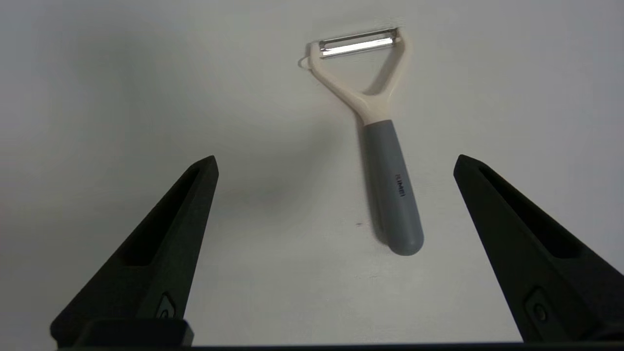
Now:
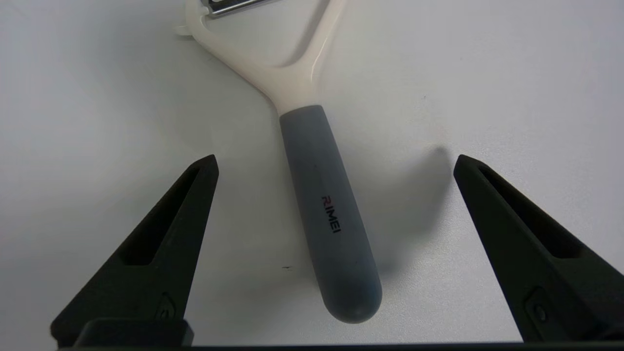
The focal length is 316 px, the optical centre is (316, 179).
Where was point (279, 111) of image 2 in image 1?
[364, 123]
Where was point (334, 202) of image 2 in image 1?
[401, 179]
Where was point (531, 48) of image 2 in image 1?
[508, 98]
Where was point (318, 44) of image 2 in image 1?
[389, 83]
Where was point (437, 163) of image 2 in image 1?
[453, 163]
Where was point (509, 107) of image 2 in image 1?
[495, 132]
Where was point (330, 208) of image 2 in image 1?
[399, 183]
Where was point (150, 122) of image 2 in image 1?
[277, 121]
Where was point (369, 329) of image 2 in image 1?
[408, 266]
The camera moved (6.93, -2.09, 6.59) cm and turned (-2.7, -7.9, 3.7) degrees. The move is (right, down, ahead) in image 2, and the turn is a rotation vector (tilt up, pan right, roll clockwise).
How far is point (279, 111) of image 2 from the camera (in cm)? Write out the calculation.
Same point in image 1: (364, 123)
Lens distortion: small
Without the rotation = (364, 123) rotated by (2.7, 7.9, -3.7) degrees = (406, 101)
Disparity in x = 406 - 279 = 127 px
Pixels from centre = 406 - 316 = 90 px
Depth = (focal length * move right - pixels from centre * move ahead) / disparity = (316 * 6.93 - 90 * 6.59) / 127 = (2189.88 - 593.1) / 127 = 1596.78 / 127 = 12.6 cm
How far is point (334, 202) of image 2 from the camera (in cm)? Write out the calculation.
Same point in image 1: (401, 179)
Lens distortion: small
Without the rotation = (401, 179) rotated by (2.7, 7.9, -3.7) degrees = (449, 156)
Disparity in x = 449 - 334 = 115 px
Pixels from centre = 449 - 316 = 133 px
Depth = (focal length * move right - pixels from centre * move ahead) / disparity = (316 * 6.93 - 133 * 6.59) / 115 = (2189.88 - 876.47) / 115 = 1313.41 / 115 = 11.4 cm
